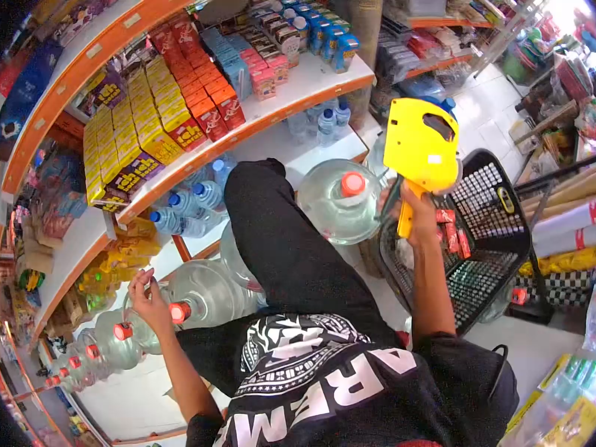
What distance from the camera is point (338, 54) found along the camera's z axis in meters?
0.476

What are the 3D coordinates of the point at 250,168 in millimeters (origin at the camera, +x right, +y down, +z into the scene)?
(-103, -120, 481)

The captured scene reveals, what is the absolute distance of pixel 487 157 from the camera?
540mm

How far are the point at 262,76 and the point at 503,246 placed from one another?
3.249 feet

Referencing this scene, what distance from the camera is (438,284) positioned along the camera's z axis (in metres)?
0.317

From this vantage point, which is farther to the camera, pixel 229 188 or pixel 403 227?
pixel 229 188

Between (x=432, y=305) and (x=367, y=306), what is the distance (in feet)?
0.559

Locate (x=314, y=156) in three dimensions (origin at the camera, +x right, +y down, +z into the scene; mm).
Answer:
(70, -292, 960)

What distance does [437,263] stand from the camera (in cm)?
32.2

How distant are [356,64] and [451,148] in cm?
45.8

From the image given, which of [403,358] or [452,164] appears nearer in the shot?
[403,358]

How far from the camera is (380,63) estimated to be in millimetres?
733

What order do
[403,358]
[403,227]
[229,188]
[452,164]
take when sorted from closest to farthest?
1. [403,358]
2. [452,164]
3. [403,227]
4. [229,188]

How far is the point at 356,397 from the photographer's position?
0.164m

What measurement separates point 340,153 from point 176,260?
0.847 metres

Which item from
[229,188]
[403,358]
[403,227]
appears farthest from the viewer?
[229,188]

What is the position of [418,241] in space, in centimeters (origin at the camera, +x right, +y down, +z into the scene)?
(19.7, 3.0, 33.8)

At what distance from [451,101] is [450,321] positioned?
33.71 inches

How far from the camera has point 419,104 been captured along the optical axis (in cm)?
28.6

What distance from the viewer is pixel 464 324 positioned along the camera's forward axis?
0.502 m

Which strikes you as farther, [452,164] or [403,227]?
[403,227]

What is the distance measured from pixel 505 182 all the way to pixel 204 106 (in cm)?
91.3

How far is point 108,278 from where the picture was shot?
28.00 inches
